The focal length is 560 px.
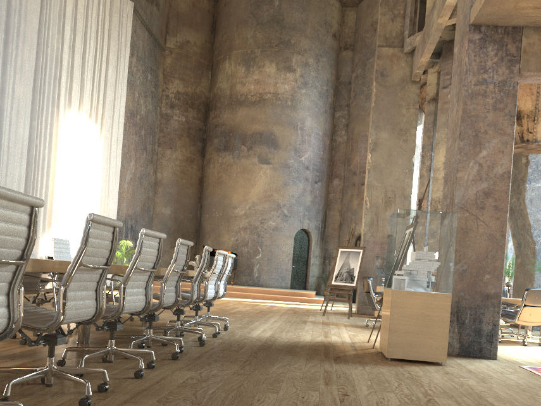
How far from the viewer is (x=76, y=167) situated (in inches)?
556

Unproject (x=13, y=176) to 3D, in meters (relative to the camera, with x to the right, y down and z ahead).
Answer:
(-5.17, -0.52, 11.34)

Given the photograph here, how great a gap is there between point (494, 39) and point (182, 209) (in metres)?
16.1

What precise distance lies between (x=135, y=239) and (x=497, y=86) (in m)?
14.7

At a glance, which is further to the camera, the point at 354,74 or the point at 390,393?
the point at 354,74

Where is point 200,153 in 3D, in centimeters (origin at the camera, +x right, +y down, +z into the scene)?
(-276, -194, 2250)

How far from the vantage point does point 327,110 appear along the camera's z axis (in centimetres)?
2191

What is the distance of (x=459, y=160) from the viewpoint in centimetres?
659

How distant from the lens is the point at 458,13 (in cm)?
745

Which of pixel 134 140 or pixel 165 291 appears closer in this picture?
pixel 165 291

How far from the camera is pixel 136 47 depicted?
61.3 feet

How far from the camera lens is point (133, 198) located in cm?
1882

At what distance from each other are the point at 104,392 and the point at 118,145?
14.4 m

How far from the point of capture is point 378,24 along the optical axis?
14233 millimetres

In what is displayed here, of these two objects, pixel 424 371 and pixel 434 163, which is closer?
pixel 424 371

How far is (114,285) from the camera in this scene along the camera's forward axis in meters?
17.4

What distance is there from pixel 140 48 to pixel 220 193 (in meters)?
5.61

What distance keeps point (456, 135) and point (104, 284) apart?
4912mm

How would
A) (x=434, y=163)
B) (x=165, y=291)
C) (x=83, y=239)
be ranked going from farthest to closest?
1. (x=434, y=163)
2. (x=165, y=291)
3. (x=83, y=239)

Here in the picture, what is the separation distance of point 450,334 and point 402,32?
9682 millimetres

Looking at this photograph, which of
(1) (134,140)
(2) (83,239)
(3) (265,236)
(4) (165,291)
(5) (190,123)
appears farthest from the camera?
(5) (190,123)

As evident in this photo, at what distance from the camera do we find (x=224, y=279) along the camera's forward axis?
24.9 feet

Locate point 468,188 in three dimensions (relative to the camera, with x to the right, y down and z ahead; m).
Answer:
(2.30, -0.16, 6.54)
